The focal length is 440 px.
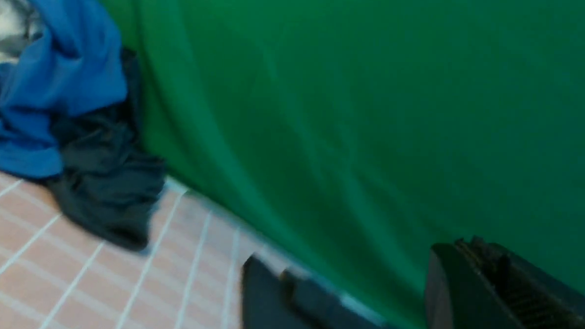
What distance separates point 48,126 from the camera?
462 millimetres

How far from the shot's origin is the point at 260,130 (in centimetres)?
61.4

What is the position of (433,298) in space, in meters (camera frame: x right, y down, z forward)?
(0.036, 0.034, 0.113)

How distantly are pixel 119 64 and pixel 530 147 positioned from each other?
0.51 metres

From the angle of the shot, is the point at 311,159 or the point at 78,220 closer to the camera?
the point at 78,220

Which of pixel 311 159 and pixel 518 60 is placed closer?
pixel 518 60

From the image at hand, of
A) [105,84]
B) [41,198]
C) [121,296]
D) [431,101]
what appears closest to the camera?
[121,296]

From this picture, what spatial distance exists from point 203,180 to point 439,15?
0.38 m

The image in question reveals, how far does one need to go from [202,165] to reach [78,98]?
0.20 meters

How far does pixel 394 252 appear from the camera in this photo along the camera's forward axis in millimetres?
660

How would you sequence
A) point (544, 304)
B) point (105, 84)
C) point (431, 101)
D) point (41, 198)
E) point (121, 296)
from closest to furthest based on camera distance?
point (544, 304), point (121, 296), point (41, 198), point (105, 84), point (431, 101)

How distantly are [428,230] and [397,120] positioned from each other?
0.17 m

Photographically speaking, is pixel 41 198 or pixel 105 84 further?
pixel 105 84

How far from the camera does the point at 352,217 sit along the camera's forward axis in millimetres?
645

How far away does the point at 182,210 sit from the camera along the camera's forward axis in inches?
22.08

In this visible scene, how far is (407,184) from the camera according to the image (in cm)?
60.8

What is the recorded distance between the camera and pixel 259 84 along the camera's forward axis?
1.930 feet

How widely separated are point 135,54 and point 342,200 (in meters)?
0.34

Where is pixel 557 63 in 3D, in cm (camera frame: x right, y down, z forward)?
(31.1, -11.9, 52.2)

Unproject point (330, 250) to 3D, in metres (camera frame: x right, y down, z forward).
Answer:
(0.059, 0.132, 0.677)

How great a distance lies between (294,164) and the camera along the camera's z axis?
628mm

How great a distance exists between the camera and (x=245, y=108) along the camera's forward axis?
604 millimetres
